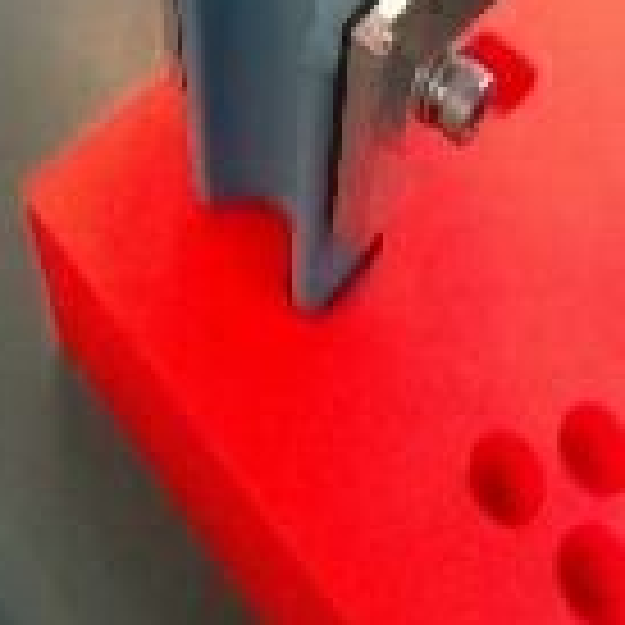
From this vantage point, how far off is point [599, 257]? Reply in plain English. -> 6.7 inches.
please estimate depth for point [221, 567]
Reply in plain English. -> It's roughly 7.1 inches from the lens.
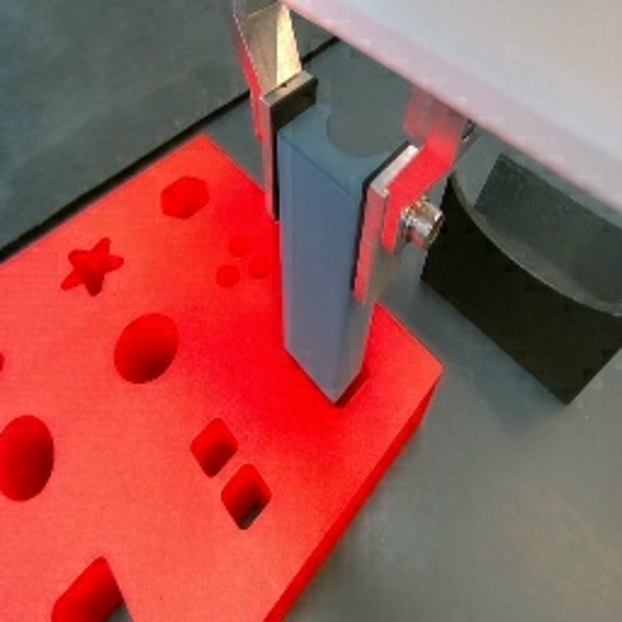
From this vantage point, how far off is point [411, 397]? Reply in plain English. -> 7.9 inches.
please estimate depth for point [399, 482]
Reply in plain English. -> It's roughly 9.0 inches from the lens.
